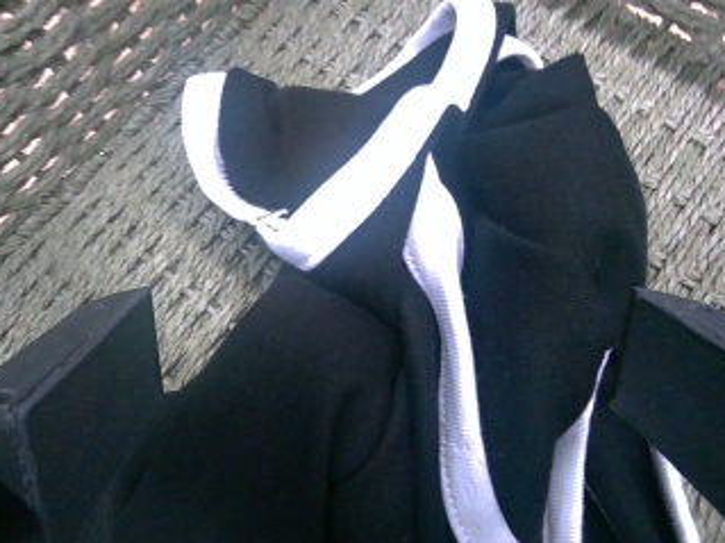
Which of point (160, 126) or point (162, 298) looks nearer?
point (162, 298)

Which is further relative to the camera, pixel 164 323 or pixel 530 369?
pixel 164 323

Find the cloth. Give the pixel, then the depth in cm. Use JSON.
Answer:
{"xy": [496, 248], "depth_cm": 10.3}

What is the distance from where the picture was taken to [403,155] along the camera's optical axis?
92 millimetres

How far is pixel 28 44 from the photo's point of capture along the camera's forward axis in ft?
0.42

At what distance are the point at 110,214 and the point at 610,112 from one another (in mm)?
180

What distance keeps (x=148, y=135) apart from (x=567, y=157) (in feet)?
0.46

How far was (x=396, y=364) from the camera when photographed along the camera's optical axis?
0.302ft

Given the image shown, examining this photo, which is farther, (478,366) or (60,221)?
(60,221)

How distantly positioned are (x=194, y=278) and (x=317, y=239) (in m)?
0.08

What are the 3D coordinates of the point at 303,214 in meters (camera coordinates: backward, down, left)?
(-0.096, -0.011, 0.012)

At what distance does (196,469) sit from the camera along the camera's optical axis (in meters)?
0.08

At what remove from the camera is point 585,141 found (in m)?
0.11

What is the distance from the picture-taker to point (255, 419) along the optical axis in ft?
0.28

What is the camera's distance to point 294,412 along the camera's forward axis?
83 millimetres

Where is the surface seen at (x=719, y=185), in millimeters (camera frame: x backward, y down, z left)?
(-175, -30, -123)

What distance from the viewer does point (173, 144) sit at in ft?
0.57

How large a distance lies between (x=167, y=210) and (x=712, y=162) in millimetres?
190
